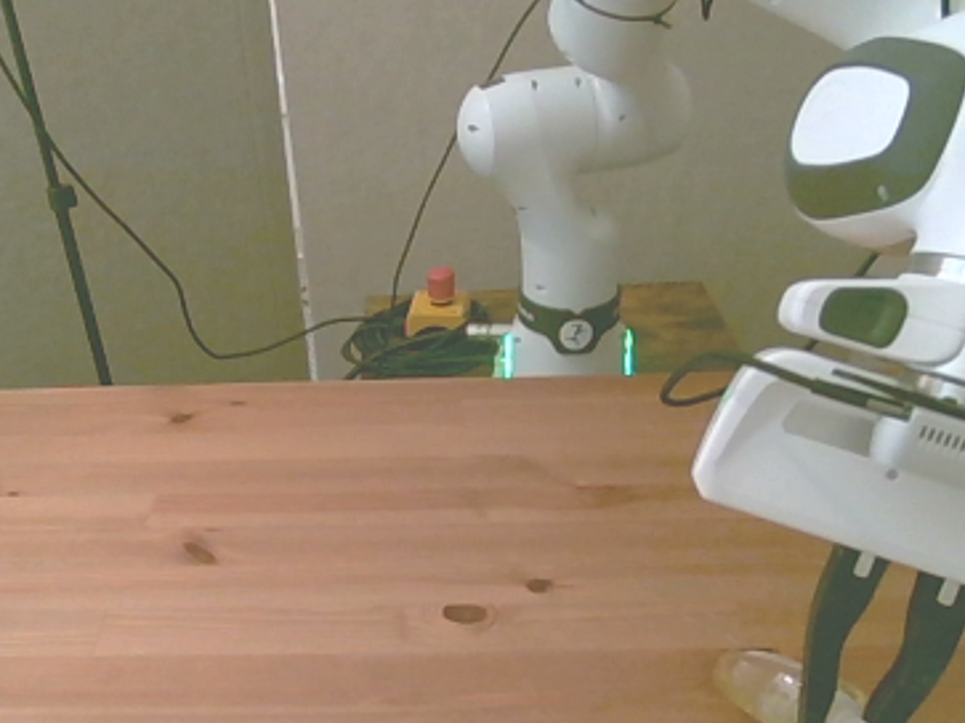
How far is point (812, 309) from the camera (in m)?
0.425
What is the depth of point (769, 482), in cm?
45.1
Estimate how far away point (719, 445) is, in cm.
45.2
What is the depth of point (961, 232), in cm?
41.3
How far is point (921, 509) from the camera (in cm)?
43.6
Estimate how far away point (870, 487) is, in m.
0.440
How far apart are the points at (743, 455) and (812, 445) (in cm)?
2.9
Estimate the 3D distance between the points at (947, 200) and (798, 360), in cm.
8.8
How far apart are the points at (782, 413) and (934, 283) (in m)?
0.077
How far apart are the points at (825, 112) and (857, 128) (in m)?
0.027
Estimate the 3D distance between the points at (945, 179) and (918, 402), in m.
0.092
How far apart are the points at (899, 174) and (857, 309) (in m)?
0.067
